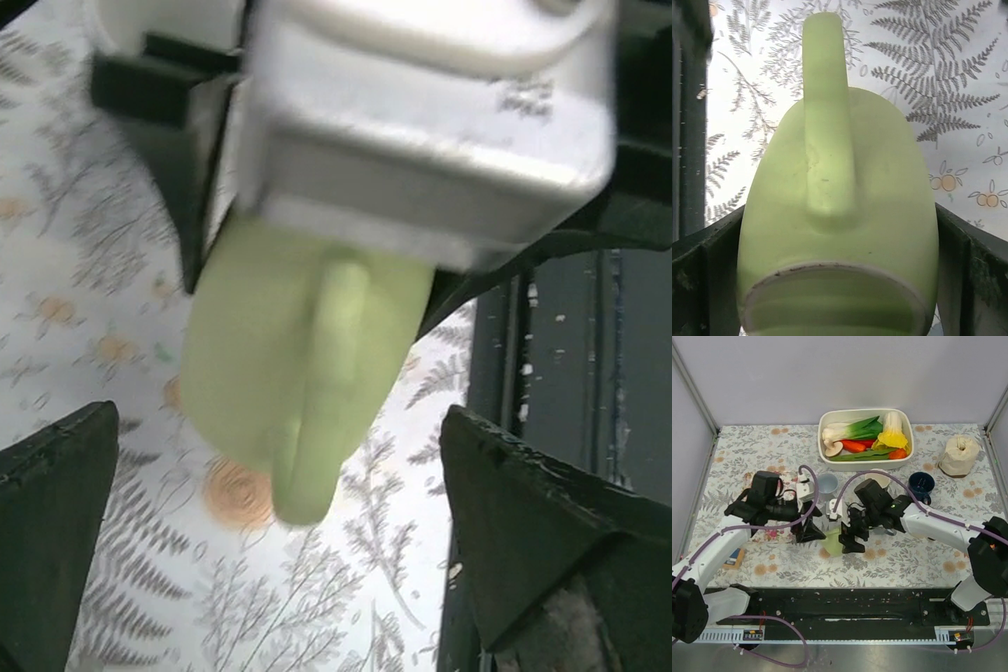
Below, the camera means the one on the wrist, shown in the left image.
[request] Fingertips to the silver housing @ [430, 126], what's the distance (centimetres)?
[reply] Approximately 9.8 cm.
